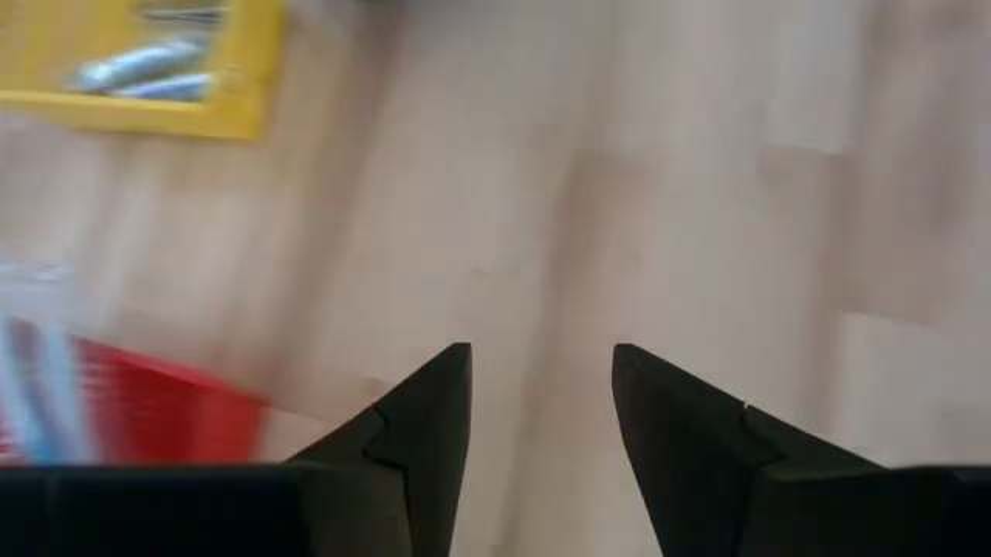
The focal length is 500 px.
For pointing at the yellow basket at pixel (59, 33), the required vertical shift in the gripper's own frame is up.
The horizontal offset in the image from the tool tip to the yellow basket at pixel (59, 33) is 264 millimetres left.
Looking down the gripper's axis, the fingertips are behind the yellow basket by 221 millimetres.
